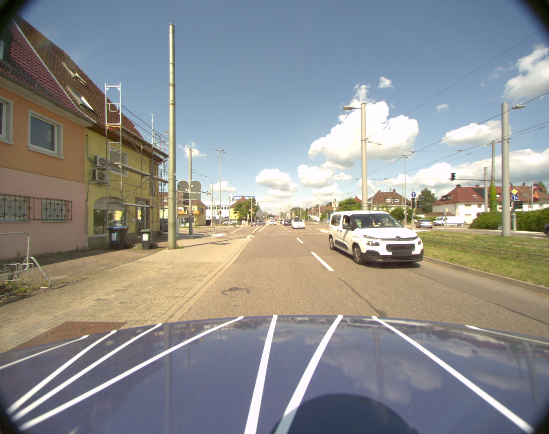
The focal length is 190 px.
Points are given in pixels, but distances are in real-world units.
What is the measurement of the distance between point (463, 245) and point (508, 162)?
753cm

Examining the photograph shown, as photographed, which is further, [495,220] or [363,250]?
[495,220]

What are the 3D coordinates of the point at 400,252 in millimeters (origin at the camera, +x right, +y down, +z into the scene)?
(3804, 1006, 5859)

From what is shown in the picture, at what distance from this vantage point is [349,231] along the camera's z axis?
6885mm

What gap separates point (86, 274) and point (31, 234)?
14.4 feet

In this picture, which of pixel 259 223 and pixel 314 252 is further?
pixel 259 223

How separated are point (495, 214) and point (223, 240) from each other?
32282 mm

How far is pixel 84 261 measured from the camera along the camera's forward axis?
23.4ft

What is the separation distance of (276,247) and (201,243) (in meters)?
5.18

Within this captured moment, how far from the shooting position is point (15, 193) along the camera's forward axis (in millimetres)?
6855

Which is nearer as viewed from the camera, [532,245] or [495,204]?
[532,245]

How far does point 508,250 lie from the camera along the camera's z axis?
8.22 meters

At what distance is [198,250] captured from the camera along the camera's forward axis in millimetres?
9768

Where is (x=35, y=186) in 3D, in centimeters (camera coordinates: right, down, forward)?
(-924, -124, 742)

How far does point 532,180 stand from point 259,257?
32880mm

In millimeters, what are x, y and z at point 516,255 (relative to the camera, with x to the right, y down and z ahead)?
(9120, 1393, 7309)

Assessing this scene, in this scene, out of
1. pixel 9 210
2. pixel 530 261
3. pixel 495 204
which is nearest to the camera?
pixel 530 261

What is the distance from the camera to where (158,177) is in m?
15.1

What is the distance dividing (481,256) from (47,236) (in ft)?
55.8

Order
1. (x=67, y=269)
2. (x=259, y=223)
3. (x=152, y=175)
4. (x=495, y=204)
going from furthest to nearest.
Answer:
(x=259, y=223) > (x=495, y=204) > (x=152, y=175) > (x=67, y=269)

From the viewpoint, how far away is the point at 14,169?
22.5 feet

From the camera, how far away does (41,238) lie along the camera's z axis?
761 centimetres

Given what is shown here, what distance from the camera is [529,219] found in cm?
1966
